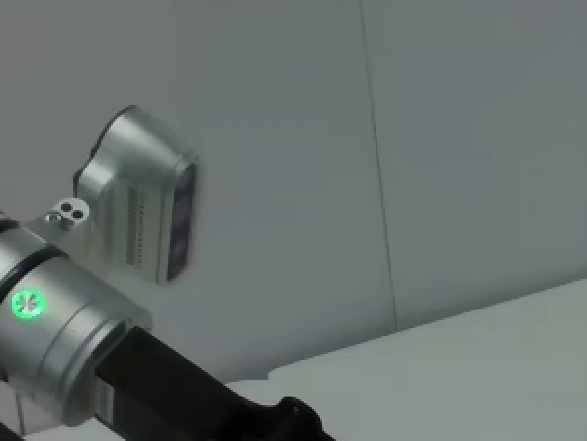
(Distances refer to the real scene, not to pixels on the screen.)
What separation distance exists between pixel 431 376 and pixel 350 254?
0.210m

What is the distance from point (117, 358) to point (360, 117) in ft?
2.241

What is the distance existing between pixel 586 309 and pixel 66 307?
76.5 centimetres

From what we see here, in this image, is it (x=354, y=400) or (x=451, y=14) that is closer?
(x=354, y=400)

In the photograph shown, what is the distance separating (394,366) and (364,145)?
0.787ft

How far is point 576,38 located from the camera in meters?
1.319

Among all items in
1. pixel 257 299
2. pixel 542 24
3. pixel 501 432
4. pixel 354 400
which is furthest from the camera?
pixel 542 24

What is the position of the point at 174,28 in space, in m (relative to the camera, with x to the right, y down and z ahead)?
(-0.100, -0.162, 1.018)

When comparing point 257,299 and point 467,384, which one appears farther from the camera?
point 257,299

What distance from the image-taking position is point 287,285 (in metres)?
1.097

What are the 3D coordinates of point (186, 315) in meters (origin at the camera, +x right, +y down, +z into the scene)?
(-0.092, 0.082, 1.030)

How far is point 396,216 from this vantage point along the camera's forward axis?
1176 mm

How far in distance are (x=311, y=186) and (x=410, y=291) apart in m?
0.163

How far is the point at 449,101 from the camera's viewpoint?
121.4 centimetres

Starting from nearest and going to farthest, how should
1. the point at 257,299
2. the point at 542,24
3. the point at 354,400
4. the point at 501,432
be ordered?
the point at 501,432 → the point at 354,400 → the point at 257,299 → the point at 542,24

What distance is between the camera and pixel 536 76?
1.287m

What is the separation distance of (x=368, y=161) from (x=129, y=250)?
554mm

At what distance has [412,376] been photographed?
3.186ft

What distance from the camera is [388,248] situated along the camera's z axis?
1172 millimetres

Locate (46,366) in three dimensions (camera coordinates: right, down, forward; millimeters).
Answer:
(-101, 60, 493)

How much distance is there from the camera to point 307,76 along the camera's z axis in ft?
3.622

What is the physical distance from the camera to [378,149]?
3.799 feet

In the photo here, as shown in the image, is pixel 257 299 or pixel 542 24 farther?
pixel 542 24
